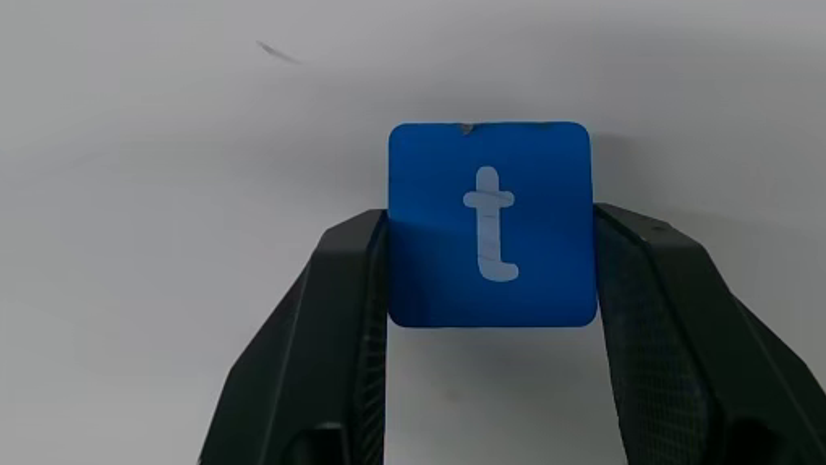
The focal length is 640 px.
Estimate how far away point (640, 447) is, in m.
0.076
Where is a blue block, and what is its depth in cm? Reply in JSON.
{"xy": [489, 201], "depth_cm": 9.4}
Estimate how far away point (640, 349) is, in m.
0.074
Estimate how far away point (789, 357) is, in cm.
6.4
